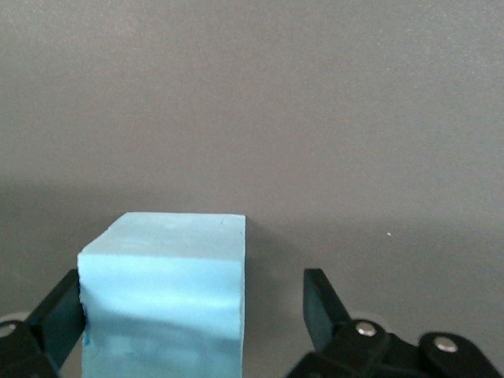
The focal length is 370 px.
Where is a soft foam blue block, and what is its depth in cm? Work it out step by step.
Location: (161, 276)
Endpoints: (81, 295), (243, 295)
Span in pixels = 243 - 81 = 162 px
Actual span ~ 5.9 cm
Depth = focal length * actual span / span in pixels = 370 * 5.9 / 162 = 13.5 cm
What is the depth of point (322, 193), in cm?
18.2
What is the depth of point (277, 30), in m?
0.175
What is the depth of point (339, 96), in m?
0.177
